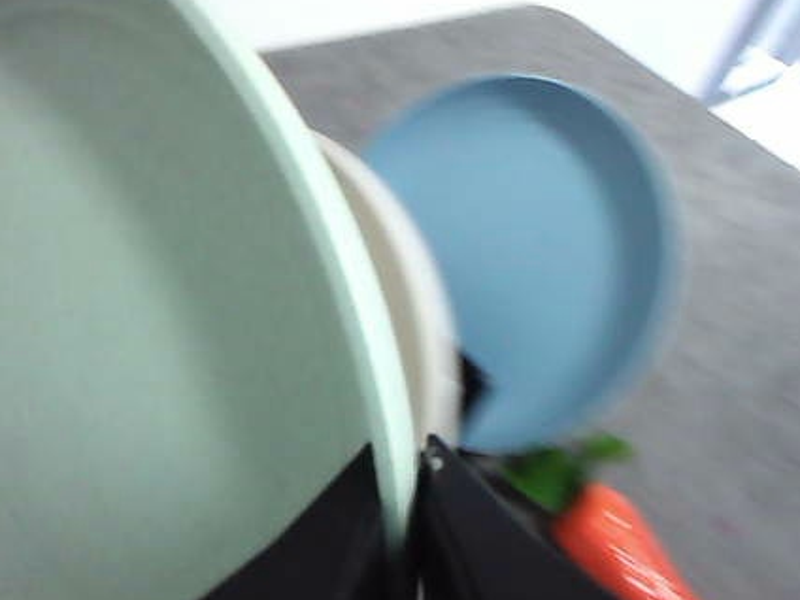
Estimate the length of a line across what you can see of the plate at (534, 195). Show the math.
Real size: about 18.4 cm
Opposite edges: (484, 78), (599, 416)
Apparent size = sqrt((599 - 484)^2 + (416 - 78)^2) = 357 px
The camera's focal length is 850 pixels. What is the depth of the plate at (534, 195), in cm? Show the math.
Distance from the camera = focal length * real size / apparent size = 850 * 18.4 / 357 = 43.8 cm
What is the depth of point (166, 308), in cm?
16.5
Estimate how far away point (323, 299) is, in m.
0.135
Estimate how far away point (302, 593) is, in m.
0.085
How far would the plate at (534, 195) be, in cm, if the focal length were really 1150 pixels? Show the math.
Distance from the camera = focal length * real size / apparent size = 1150 * 18.4 / 357 = 59.3 cm
